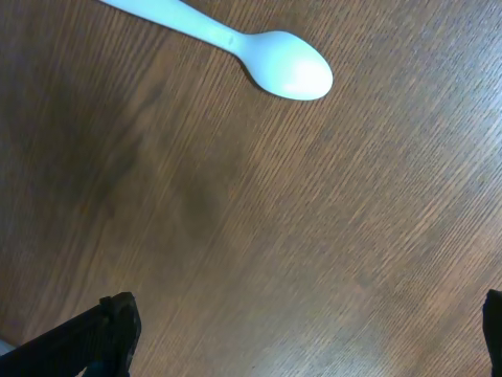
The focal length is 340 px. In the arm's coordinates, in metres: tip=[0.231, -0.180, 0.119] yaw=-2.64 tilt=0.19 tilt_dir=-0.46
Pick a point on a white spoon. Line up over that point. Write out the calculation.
White spoon: at (288, 67)
Where the gripper would land: (325, 188)
Gap right in the image ≈ -0.021 m
Gap up in the image ≈ 0.073 m
Image right, in the arm's axes = (cos(yaw), sin(yaw)) = (cos(-2.64), sin(-2.64)) = (-0.877, -0.481)
Image up, in the arm's axes = (-sin(yaw), cos(yaw)) = (0.481, -0.877)
Move = gap right × image right + gap up × image up = -0.021 × (-0.877, -0.481) + 0.073 × (0.481, -0.877) = (0.054, -0.054) m
New position = tip + move = (0.231, -0.180) + (0.054, -0.054) = (0.285, -0.234) m
Length of the move = √(0.054² + (-0.054)²) = 0.076 m
Lined up before the move (within 0.02 m)? 0.076 ≥ 0.02, so no
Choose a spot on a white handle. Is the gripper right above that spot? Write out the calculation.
White handle: at (204, 27)
Where the gripper would land: (325, 188)
Gap right in the image ≈ -0.072 m
Gap up in the image ≈ 0.096 m
Image right, in the arm's axes = (cos(yaw), sin(yaw)) = (cos(-2.64), sin(-2.64)) = (-0.877, -0.481)
Image up, in the arm's axes = (-sin(yaw), cos(yaw)) = (0.481, -0.877)
Move = gap right × image right + gap up × image up = -0.072 × (-0.877, -0.481) + 0.096 × (0.481, -0.877) = (0.109, -0.050) m
New position = tip + move = (0.231, -0.180) + (0.109, -0.050) = (0.340, -0.230) m
Length of the move = √(0.109² + (-0.050)²) = 0.120 m
Lined up (within 0.02 m)? 0.120 ≥ 0.02, so no
